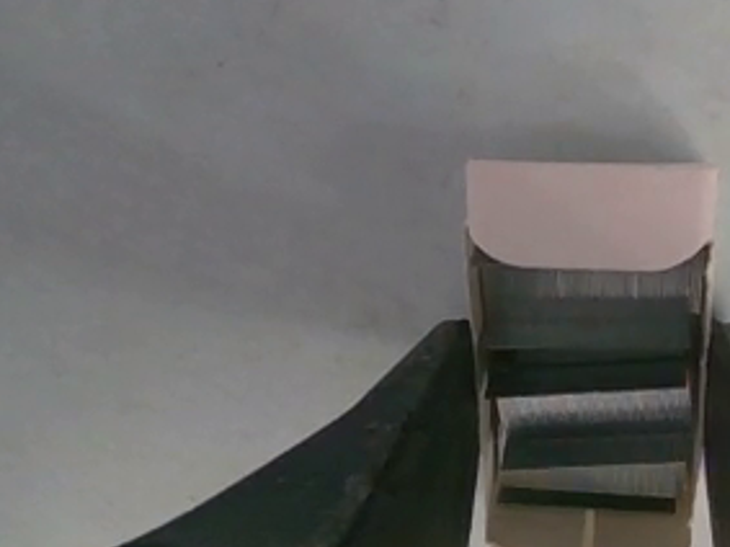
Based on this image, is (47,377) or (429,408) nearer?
(429,408)

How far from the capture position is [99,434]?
183 mm

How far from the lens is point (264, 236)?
0.505ft

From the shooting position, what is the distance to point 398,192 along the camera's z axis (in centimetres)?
14.5

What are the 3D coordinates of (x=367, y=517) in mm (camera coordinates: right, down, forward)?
(1, 18, 85)

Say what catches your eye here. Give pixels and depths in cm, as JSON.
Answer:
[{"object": "staples", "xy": [594, 427], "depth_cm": 14.2}, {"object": "small open cardboard tray", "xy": [589, 212], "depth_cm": 12.9}]

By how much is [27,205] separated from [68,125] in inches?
0.60

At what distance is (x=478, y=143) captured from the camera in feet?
0.451

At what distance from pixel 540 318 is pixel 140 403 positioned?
0.230ft

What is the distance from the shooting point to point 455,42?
131mm

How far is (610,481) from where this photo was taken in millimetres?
147

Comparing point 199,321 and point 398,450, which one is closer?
point 398,450

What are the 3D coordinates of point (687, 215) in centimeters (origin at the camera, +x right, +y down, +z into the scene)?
(3.8, -0.7, 12.8)

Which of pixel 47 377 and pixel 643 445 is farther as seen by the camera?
pixel 47 377

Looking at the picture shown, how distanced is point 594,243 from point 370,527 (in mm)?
56

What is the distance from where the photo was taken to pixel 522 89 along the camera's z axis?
0.132 metres

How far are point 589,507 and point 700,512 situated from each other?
0.022 metres

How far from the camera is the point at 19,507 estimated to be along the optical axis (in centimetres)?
19.7
